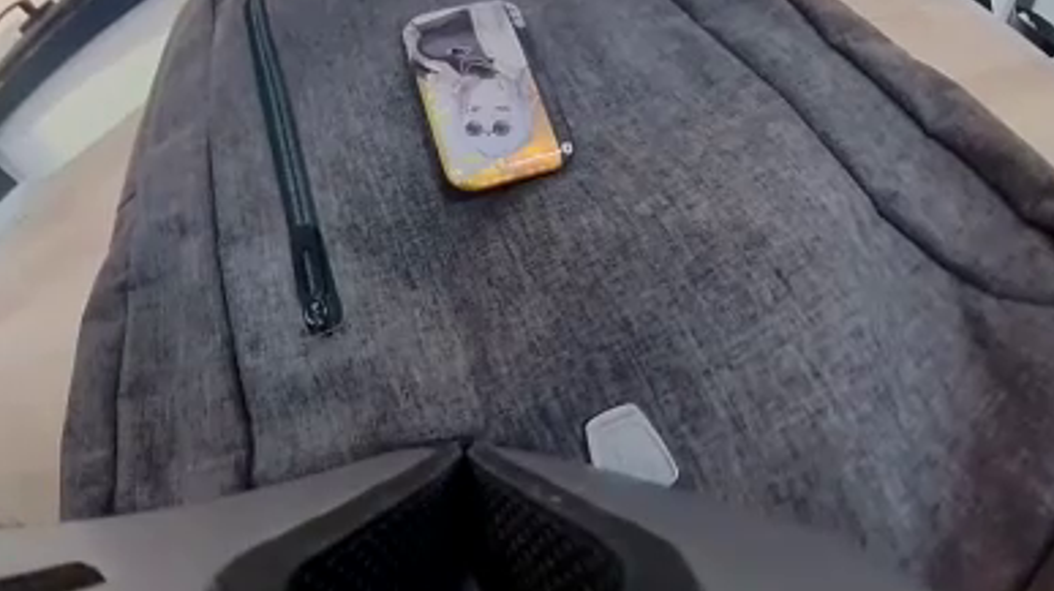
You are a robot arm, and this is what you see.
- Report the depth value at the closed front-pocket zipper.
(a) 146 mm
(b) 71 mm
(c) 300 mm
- a
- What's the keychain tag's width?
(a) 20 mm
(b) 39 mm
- b
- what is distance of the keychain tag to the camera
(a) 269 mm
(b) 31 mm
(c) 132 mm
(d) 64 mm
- c
